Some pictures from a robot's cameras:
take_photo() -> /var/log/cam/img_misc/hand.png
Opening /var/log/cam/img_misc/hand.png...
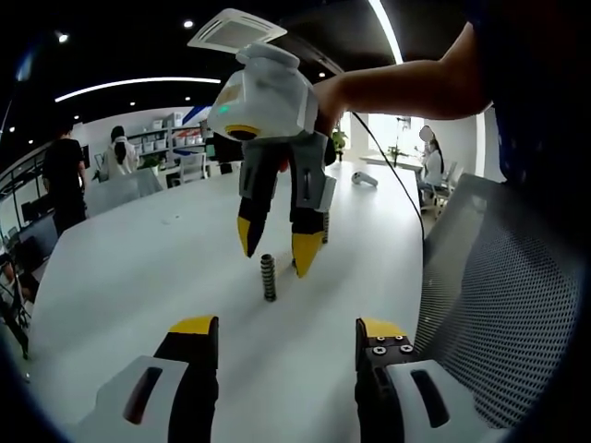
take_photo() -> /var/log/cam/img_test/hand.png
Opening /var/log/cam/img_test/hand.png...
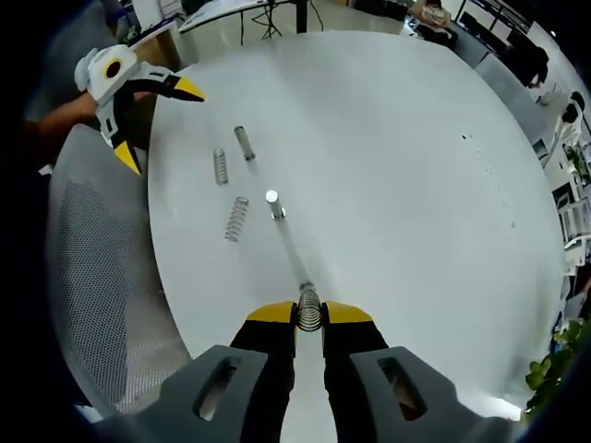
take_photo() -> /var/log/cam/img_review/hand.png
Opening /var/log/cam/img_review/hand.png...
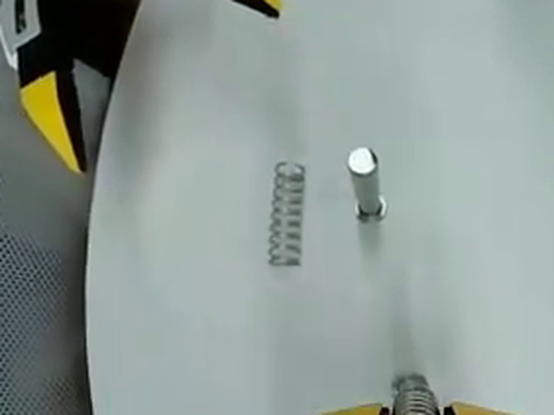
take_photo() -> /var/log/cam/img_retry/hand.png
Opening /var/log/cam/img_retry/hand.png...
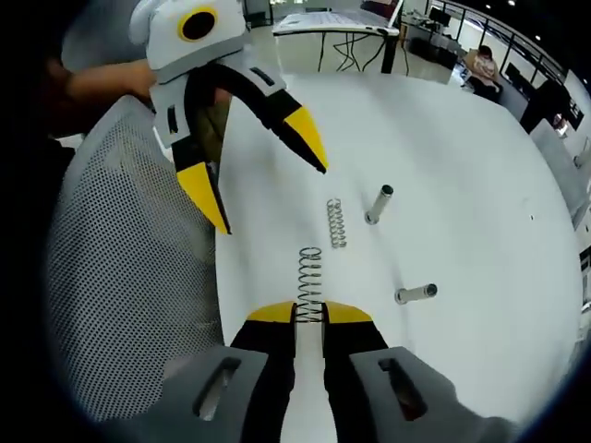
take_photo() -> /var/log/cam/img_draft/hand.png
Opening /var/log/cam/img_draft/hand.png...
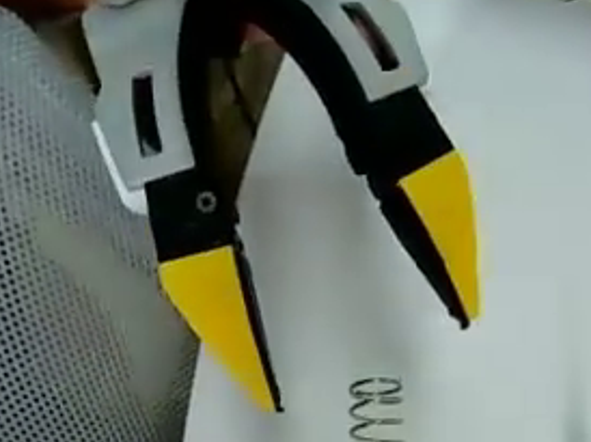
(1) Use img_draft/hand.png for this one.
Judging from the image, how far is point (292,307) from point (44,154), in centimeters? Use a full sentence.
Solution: In the real scene, point (292,307) and point (44,154) are separated by 13.7 centimetres, point to point.
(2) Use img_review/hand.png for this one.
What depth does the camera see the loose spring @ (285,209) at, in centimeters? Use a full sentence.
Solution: The distance from the camera to the loose spring @ (285,209) is 21.9 centimetres.
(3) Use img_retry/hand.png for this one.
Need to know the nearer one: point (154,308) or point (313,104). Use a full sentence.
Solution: Between point (154,308) and point (313,104), the one closer to the camera is point (154,308).
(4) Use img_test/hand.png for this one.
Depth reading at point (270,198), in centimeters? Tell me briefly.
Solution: By my estimate, point (270,198) is 17.4 centimetres from the camera.
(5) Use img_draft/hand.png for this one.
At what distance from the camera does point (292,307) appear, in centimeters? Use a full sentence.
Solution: Relative to the camera, point (292,307) sits at a depth of 21.9 centimetres.
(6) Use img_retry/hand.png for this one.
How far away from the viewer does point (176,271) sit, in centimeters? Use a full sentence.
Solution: Seen from the camera, point (176,271) lies at a depth of 17.5 centimetres.
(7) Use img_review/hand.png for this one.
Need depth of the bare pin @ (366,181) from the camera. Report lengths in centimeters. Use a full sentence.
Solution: Seen from the camera, the bare pin @ (366,181) lies at a depth of 16.5 centimetres.
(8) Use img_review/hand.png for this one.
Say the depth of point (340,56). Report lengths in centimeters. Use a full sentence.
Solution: Seen from the camera, point (340,56) lies at a depth of 24.6 centimetres.
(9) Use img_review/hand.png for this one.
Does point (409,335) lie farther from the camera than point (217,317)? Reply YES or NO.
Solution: NO
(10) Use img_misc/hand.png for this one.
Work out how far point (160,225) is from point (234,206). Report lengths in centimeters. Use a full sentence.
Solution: The real-world distance between point (160,225) and point (234,206) is approximately 22.6 centimetres.
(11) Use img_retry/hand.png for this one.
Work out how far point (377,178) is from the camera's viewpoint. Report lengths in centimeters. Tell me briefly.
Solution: Point (377,178) sits 23.6 centimetres from the camera.
